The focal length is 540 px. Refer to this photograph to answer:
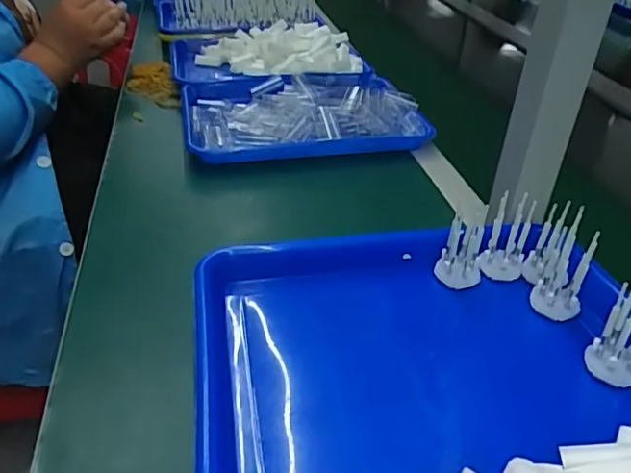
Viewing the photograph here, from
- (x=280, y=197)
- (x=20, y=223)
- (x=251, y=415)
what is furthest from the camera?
(x=20, y=223)

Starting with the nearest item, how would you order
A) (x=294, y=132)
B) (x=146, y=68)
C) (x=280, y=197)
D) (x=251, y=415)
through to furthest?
(x=251, y=415) → (x=280, y=197) → (x=294, y=132) → (x=146, y=68)

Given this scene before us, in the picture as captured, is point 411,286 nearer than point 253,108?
Yes

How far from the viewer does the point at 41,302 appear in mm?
900

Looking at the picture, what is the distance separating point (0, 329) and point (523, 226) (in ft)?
2.922

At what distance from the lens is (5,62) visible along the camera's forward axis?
865mm

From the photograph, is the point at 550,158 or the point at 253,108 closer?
the point at 550,158

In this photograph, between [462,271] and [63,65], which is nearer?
[462,271]

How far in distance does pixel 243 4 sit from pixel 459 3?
1.040 meters

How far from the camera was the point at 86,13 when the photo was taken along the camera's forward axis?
0.924 meters

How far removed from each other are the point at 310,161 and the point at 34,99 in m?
0.473

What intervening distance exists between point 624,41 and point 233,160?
1740mm

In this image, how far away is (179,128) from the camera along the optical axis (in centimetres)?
78.4

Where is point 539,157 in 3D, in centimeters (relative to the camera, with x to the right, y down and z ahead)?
(21.0, -7.5, 49.6)

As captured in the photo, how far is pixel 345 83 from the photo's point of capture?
876 millimetres

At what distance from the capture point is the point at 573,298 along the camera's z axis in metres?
0.421

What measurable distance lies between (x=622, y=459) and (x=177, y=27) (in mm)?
1179

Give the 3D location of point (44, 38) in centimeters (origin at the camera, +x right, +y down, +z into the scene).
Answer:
(-44.3, -32.5, 91.9)

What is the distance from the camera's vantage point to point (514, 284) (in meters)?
0.469

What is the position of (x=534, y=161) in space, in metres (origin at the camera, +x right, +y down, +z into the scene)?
(0.206, -0.071, 0.498)

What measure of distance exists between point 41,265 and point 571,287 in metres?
0.779

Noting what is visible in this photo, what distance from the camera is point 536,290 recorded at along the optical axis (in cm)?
43.8

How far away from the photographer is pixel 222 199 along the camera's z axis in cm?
66.4
